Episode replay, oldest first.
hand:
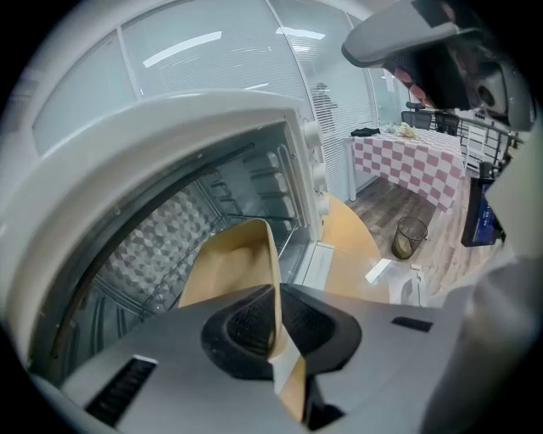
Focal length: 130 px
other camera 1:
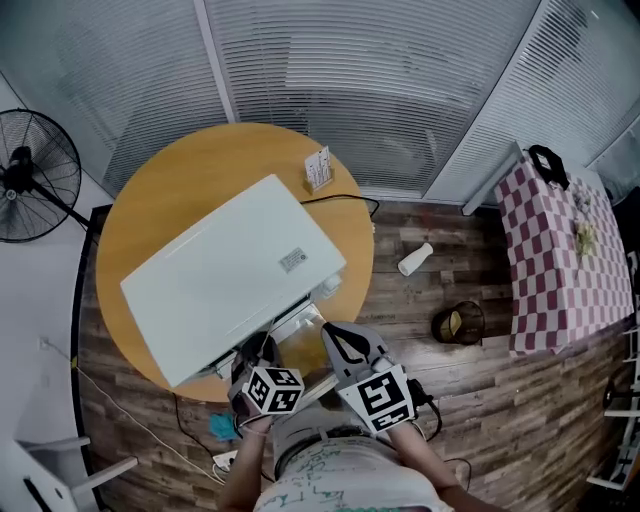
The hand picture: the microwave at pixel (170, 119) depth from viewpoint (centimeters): 3.1
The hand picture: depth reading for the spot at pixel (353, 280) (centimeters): 18.9
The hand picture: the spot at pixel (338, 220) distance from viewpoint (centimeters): 30.8
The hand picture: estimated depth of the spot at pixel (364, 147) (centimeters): 89.9
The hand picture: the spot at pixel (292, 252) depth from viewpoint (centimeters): 26.0
